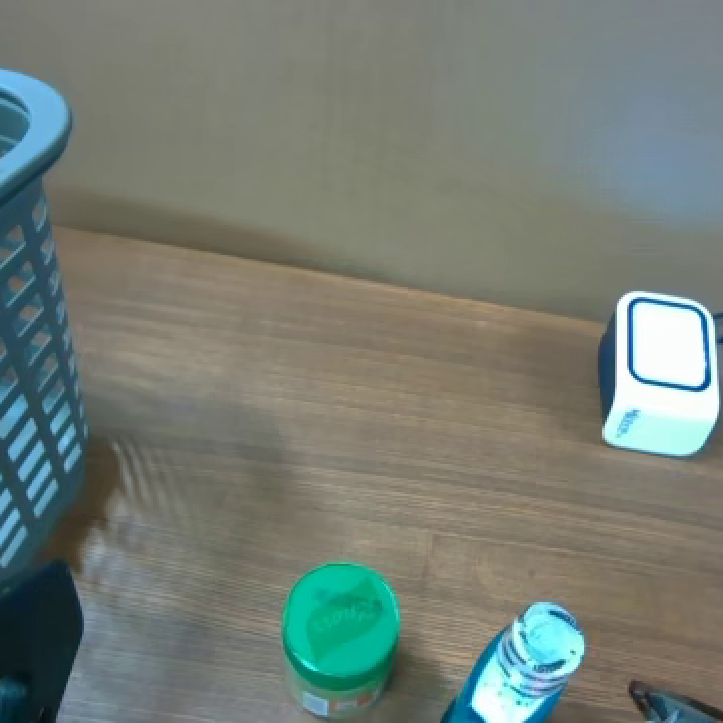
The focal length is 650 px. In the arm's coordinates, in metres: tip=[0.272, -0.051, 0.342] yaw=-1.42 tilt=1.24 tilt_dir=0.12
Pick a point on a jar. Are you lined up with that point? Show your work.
Jar: pixel (338, 617)
Going straight down, the gripper lands: below the picture
Error right in the picture ~ -0.009 m
Error up in the picture ~ 0.111 m
Picture right, in the arm's axes = (cos(yaw), sin(yaw)) = (cos(-1.42), sin(-1.42)) = (0.150, -0.989)
Picture up, in the arm's axes = (-sin(yaw), cos(yaw)) = (0.989, 0.150)
Move = error right * picture right + error up * picture up = -0.009 * (0.150, -0.989) + 0.111 * (0.989, 0.150) = (0.108, 0.026) m
Target = tip + move = (0.272, -0.051) + (0.108, 0.026) = (0.380, -0.025) m
Length of the move = sqrt(0.108**2 + 0.026**2) = 0.111 m
Lined up (within 0.02 m)? 0.111 >= 0.02, so no
